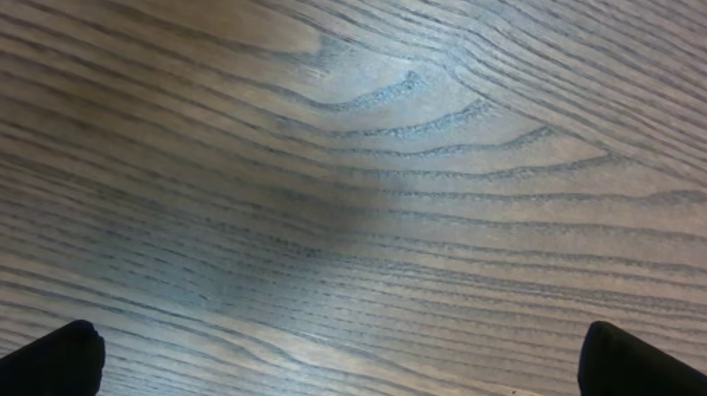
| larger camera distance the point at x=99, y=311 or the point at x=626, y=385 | the point at x=99, y=311 |
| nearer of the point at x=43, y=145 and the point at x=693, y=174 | the point at x=43, y=145 |
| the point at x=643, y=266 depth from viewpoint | 21.8 centimeters |
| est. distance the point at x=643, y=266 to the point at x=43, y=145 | 26.4 centimeters |
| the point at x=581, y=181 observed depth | 20.1 centimeters |
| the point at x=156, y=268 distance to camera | 18.3 centimeters |
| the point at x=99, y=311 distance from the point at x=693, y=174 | 26.7 centimeters |
